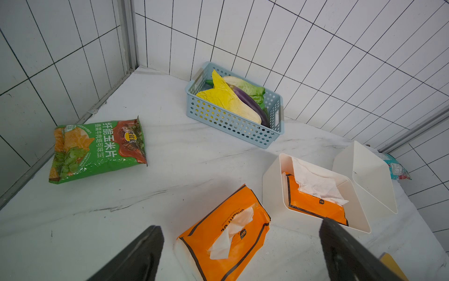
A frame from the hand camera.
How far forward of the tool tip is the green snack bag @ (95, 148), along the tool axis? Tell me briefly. 18.9 cm more.
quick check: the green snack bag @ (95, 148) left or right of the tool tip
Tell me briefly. Hmm, left.
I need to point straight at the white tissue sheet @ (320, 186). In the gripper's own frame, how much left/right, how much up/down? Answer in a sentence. It's 20.4 cm right and 16.5 cm down in the gripper's frame.
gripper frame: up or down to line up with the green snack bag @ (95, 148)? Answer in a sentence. To aim directly at the green snack bag @ (95, 148), the end effector must shift, in its own frame, down.
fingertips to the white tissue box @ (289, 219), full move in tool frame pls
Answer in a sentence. The fingertips will meet the white tissue box @ (289, 219) after a gripper-frame move of 11.6 cm right, 19.0 cm down and 15.8 cm forward.
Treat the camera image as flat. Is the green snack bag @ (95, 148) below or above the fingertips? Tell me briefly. In the camera image, the green snack bag @ (95, 148) is above the fingertips.
